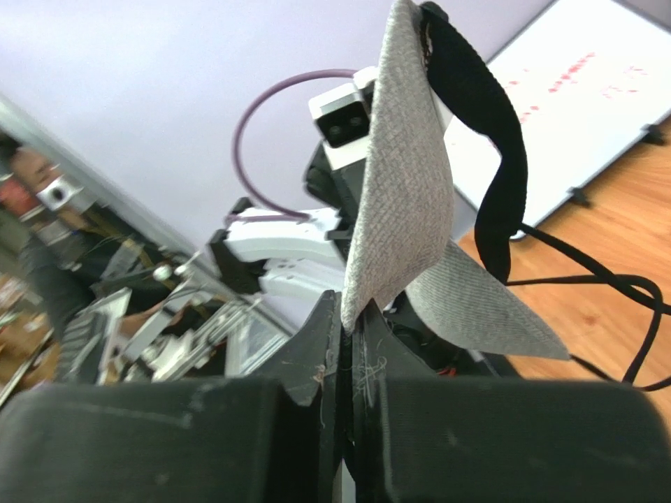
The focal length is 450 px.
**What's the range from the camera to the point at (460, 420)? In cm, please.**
Relative to the camera, the point at (460, 420) sits at a depth of 3.2 centimetres.

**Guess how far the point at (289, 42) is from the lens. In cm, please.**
The estimated depth of the point at (289, 42) from the camera is 74.4 centimetres.

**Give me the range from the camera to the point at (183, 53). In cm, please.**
In camera coordinates, the point at (183, 53) has a depth of 73.1 centimetres.

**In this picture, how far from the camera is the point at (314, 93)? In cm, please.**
The point at (314, 93) is at a depth of 78.6 centimetres.

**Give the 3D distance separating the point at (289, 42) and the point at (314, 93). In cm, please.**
Taking depth into account, the point at (289, 42) and the point at (314, 93) are 9.2 centimetres apart.

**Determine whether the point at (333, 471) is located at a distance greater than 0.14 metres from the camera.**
No.

